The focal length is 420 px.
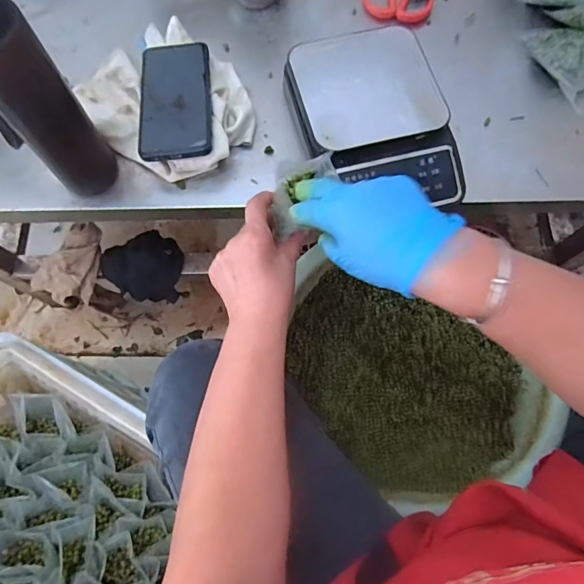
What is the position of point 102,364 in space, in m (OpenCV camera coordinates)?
(-0.384, 0.148, 0.856)

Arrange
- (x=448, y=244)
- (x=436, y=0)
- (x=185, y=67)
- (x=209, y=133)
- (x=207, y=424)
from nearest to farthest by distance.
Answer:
(x=448, y=244), (x=207, y=424), (x=209, y=133), (x=185, y=67), (x=436, y=0)

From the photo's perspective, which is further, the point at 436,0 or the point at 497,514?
the point at 436,0

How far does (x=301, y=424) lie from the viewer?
41.4 centimetres

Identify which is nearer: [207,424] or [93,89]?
[207,424]

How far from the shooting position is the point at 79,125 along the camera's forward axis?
41.5 centimetres

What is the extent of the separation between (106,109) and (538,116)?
1.620ft

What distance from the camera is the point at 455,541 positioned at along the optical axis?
1.287ft

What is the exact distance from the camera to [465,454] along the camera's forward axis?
52.2cm

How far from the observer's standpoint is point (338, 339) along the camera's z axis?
1.876ft

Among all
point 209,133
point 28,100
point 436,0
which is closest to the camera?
point 28,100

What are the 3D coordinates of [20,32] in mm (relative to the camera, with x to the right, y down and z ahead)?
(-208, -198, 338)

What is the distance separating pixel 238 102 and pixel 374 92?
6.20 inches

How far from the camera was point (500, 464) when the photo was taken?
50.7cm

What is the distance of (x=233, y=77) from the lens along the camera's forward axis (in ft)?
1.706

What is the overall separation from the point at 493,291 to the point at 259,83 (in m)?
0.400

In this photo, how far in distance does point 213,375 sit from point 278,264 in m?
0.114

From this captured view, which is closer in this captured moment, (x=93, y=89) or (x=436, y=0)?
(x=93, y=89)

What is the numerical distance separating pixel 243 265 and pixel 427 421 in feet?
1.098

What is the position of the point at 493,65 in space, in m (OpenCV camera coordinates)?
(0.247, -0.275, 0.525)

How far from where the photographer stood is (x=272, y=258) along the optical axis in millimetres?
383

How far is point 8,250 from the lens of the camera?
0.712m

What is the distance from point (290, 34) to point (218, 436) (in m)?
0.501
